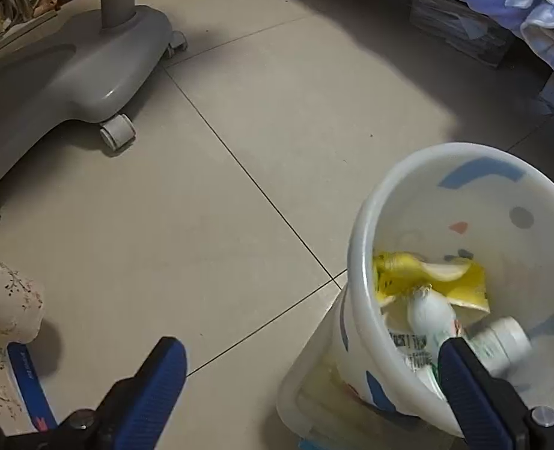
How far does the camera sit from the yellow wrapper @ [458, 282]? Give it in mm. Roughly 290 millimeters.
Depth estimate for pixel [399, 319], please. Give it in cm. Roughly 29 centimeters.
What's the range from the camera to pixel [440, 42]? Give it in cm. Roughly 80 centimeters.
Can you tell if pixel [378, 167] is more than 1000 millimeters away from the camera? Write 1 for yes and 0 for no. 0
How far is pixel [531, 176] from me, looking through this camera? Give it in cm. Roughly 21 centimeters.
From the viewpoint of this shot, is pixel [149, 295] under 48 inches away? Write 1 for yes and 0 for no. 1
